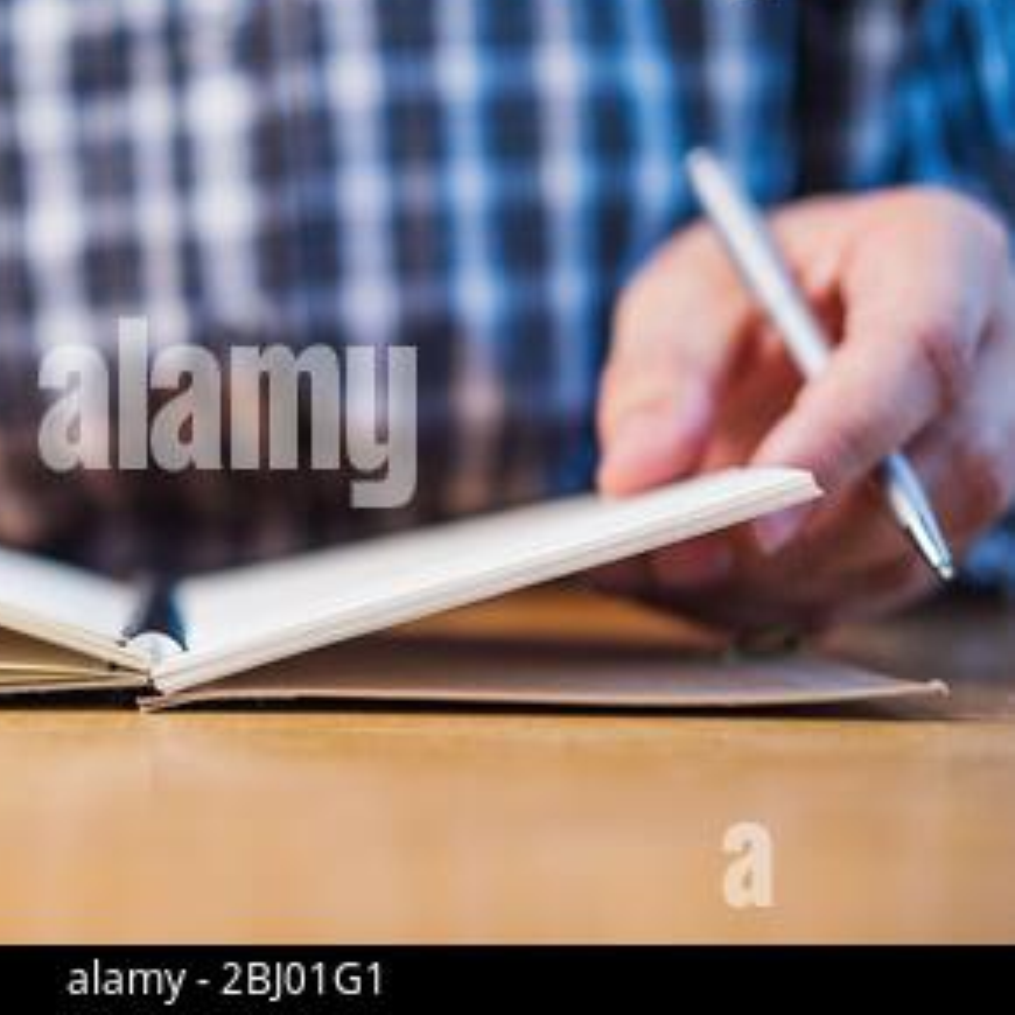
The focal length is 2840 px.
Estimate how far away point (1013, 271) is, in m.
0.69
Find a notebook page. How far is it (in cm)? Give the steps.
Pixel: (449, 568)
Endpoints: (155, 673), (806, 477)
Apparent size = √((806 − 155)² + (673 − 477)²) = 680 px
Actual size ≈ 13.7 cm
Distance = focal length × actual size / apparent size = 2840 × 13.7 / 680 = 57.2 cm
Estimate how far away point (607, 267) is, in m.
0.86
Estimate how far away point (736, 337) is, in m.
0.71
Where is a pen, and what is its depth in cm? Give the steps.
Pixel: (803, 334)
Endpoints: (691, 152), (953, 575)
Apparent size = √((953 − 691)² + (575 − 152)²) = 498 px
Actual size ≈ 11.8 cm
Distance = focal length × actual size / apparent size = 2840 × 11.8 / 498 = 67.3 cm
